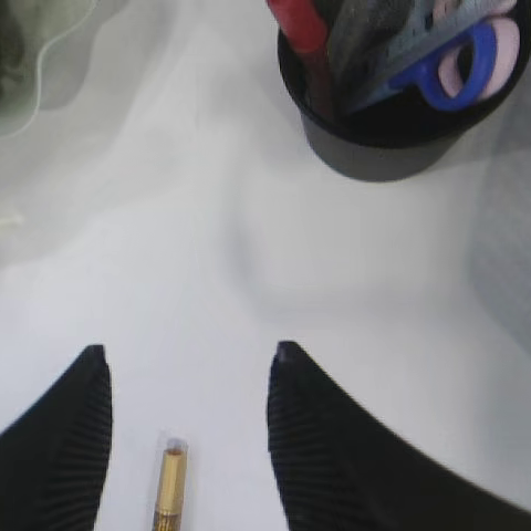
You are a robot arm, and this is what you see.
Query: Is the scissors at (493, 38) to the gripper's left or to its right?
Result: right
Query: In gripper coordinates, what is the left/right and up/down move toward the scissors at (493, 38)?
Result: right: 9.7 cm and up: 6.1 cm
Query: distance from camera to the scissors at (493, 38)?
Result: 17.1 cm
